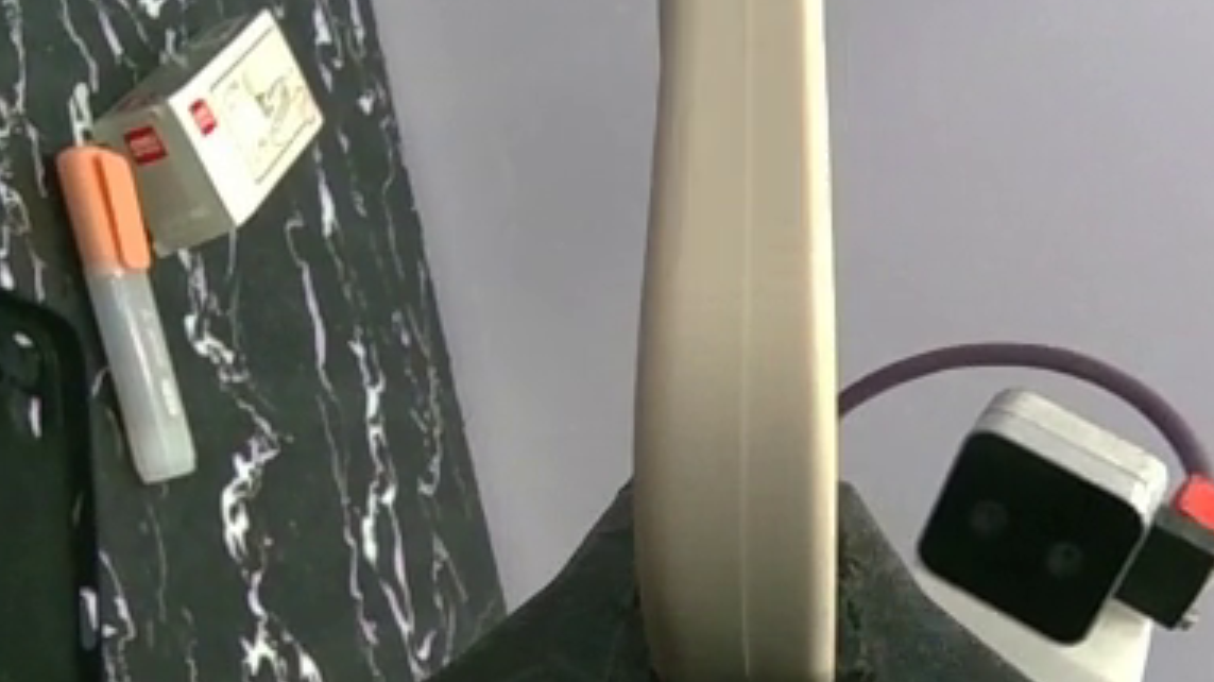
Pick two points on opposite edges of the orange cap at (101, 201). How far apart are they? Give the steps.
Real span: about 4.2 cm
Endpoints: (89, 147), (117, 268)
Apparent span = sqrt((117 - 89)^2 + (268 - 147)^2) = 124 px
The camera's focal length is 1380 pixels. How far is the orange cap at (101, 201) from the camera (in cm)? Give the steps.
Depth = focal length * real span / apparent span = 1380 * 4.2 / 124 = 46.7 cm
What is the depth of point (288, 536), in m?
0.558
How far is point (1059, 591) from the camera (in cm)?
29.1
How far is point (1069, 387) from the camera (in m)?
0.753
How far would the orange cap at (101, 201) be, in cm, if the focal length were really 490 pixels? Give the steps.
Depth = focal length * real span / apparent span = 490 * 4.2 / 124 = 16.6 cm
